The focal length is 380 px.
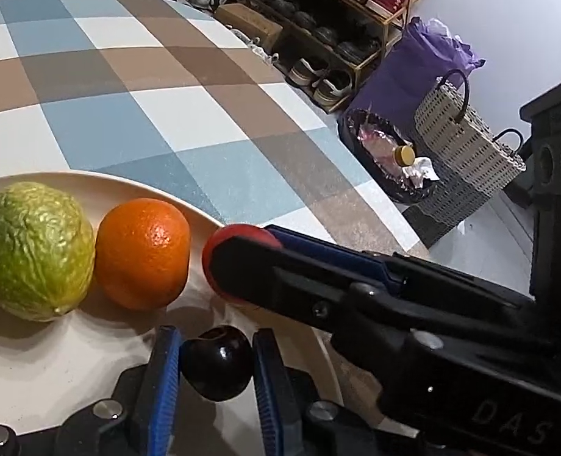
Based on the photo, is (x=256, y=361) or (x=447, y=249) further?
(x=447, y=249)

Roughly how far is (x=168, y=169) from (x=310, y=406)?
163mm

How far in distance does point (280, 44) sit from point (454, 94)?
2.699 ft

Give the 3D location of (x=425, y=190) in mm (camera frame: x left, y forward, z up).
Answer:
(-312, 755, 80)

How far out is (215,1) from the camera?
61.34 inches

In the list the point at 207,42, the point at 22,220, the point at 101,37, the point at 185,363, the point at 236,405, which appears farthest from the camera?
the point at 207,42

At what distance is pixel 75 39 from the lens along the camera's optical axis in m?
0.243

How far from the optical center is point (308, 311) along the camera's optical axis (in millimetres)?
106

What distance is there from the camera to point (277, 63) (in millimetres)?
1478

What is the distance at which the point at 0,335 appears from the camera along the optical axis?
0.105 m

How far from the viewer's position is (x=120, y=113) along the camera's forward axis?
0.215 meters

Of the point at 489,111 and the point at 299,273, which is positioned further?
the point at 489,111

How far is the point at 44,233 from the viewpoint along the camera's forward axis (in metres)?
0.095

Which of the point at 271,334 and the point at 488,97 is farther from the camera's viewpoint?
the point at 488,97

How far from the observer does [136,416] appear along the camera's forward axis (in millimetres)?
71

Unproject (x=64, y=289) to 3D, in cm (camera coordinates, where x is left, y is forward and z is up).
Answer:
(6.4, 9.7, -1.8)

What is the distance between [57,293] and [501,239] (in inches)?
82.60

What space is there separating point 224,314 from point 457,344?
0.356ft

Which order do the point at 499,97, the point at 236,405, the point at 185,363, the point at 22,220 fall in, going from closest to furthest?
the point at 22,220 → the point at 185,363 → the point at 236,405 → the point at 499,97

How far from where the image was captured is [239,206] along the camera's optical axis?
0.710ft

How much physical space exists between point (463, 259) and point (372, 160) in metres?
0.872

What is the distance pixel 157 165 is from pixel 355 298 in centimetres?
14.9

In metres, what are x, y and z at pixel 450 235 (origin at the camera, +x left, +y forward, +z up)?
(-0.683, 1.389, -0.023)
